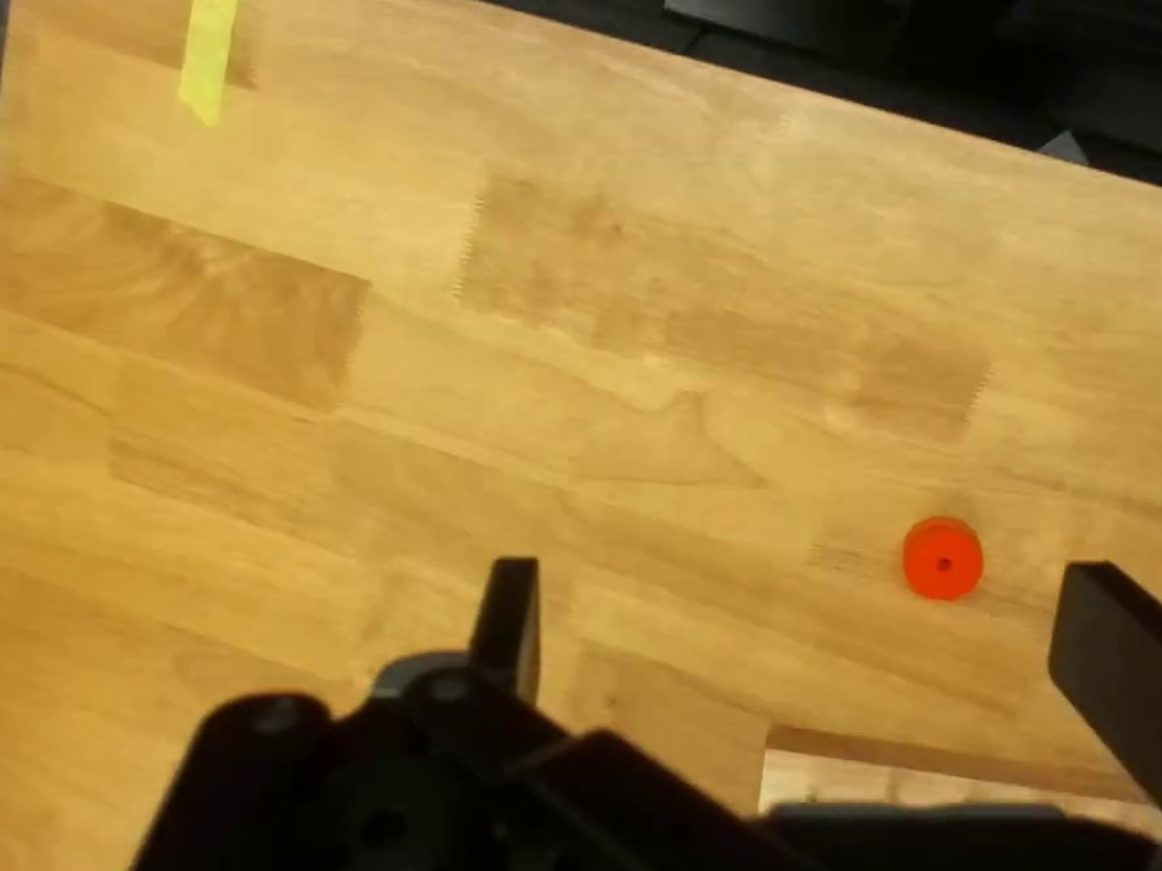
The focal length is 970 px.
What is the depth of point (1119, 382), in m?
0.465
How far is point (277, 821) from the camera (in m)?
0.093
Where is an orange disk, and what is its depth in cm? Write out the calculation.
Pixel: (942, 545)
Opposite edges: (943, 517), (943, 599)
Size in pixels = 599 − 517 = 82 px
Physical size ≈ 4.1 cm
Depth = focal length × physical size / size in pixels = 970 × 4.1 / 82 = 48.5 cm
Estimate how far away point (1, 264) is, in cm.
56.7
